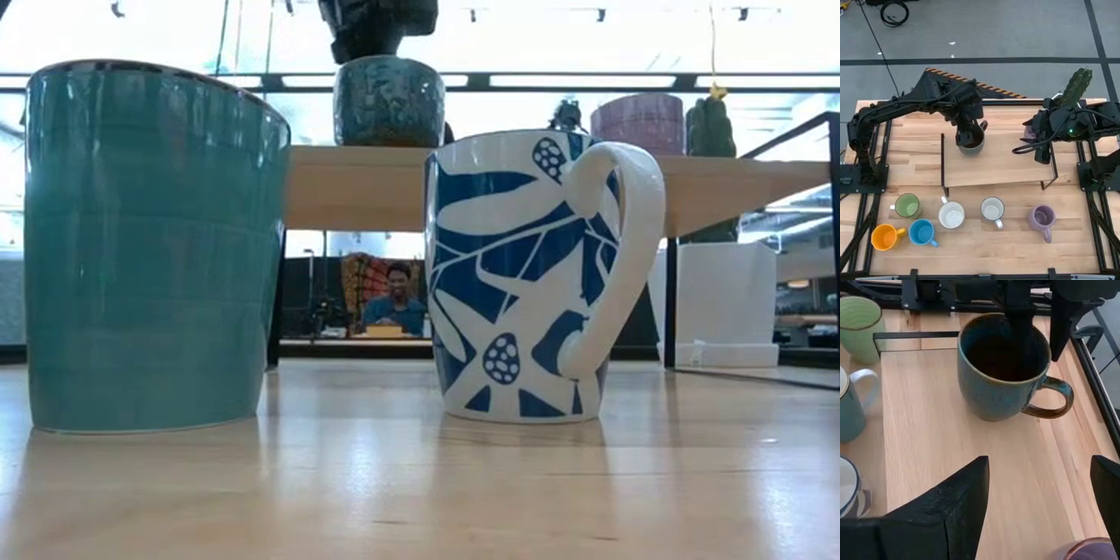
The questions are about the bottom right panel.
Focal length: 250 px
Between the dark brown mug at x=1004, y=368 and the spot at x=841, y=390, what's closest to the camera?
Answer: dark brown mug at x=1004, y=368
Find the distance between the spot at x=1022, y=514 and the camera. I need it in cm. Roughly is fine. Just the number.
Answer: 29
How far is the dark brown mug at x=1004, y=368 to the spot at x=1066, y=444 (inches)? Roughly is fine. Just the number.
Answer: 11
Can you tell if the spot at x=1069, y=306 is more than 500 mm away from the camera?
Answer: Nope
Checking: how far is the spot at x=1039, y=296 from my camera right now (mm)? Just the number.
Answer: 715
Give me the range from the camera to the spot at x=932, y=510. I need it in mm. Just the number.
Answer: 64
